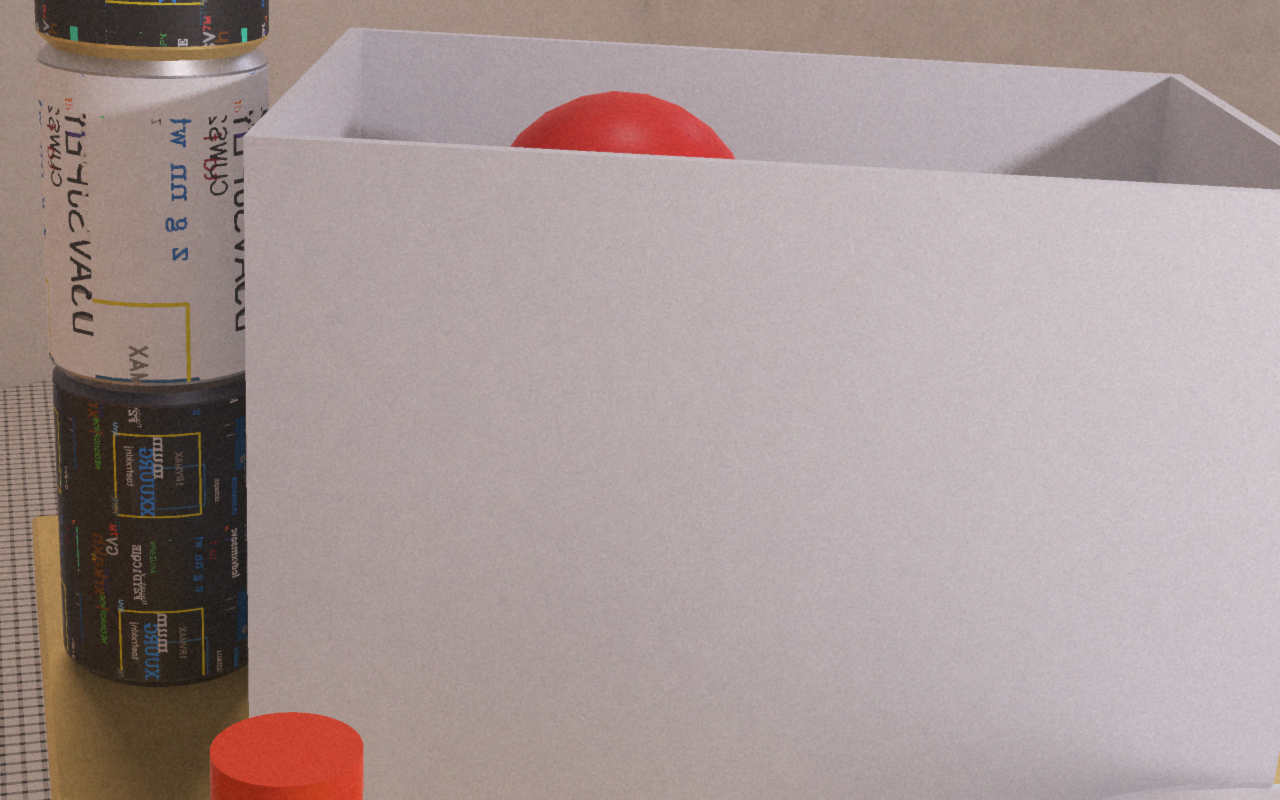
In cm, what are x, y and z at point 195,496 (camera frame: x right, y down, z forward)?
(-15.1, 3.3, 66.1)

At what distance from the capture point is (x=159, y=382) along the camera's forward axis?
64.0 cm

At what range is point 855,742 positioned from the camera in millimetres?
568

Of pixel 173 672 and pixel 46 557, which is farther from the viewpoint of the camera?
pixel 46 557

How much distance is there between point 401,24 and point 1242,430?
3455mm

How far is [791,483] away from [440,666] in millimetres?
114

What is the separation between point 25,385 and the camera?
3.45 m

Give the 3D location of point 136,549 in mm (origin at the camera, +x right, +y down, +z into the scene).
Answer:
(-171, 51, 662)

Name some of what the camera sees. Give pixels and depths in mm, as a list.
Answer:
- can (146, 216): 622 mm

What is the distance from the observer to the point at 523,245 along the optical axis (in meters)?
0.52

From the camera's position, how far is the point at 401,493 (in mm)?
543

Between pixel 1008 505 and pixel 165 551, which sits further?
pixel 165 551

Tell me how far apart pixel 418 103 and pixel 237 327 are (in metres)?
0.11

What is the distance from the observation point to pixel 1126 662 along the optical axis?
560 millimetres

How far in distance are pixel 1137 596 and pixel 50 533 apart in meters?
0.46

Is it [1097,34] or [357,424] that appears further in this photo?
[1097,34]

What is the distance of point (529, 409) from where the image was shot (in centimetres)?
53.5

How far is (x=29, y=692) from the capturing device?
2.38 metres
